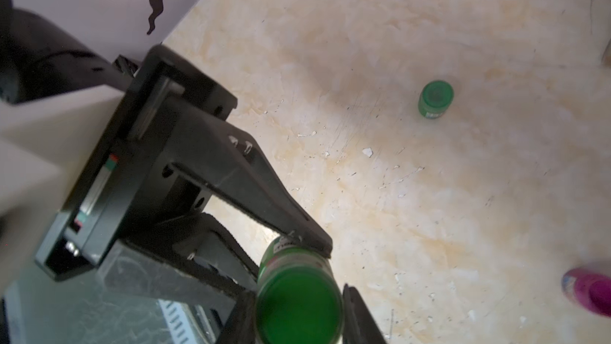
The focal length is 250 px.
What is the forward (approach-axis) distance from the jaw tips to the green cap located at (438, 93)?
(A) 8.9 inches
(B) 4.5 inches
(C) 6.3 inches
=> (A) 8.9 inches
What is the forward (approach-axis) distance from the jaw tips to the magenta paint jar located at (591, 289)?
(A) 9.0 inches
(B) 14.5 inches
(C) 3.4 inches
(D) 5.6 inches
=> (C) 3.4 inches
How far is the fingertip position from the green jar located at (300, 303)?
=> 0.3 inches.
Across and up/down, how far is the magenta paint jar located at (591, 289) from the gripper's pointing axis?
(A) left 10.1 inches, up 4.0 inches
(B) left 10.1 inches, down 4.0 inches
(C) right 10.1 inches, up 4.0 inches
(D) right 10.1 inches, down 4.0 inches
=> (D) right 10.1 inches, down 4.0 inches
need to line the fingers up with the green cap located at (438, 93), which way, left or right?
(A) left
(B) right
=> (B) right
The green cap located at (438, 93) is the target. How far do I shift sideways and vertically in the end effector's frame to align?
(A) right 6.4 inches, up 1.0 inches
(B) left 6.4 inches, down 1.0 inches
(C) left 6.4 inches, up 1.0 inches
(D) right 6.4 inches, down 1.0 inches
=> (A) right 6.4 inches, up 1.0 inches
